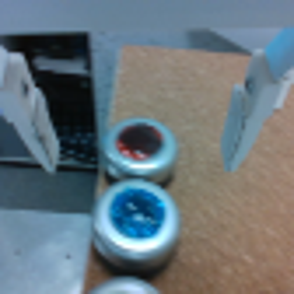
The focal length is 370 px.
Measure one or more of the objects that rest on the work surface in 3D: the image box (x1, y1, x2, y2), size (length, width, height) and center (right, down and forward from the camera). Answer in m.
- round silver tin: [94, 178, 178, 273], [0.066, 0.064, 0.044], [-0.007, 0.065, 0.288] m
- round silver tin: [105, 119, 178, 182], [0.064, 0.060, 0.040], [-0.006, 0.011, 0.339] m

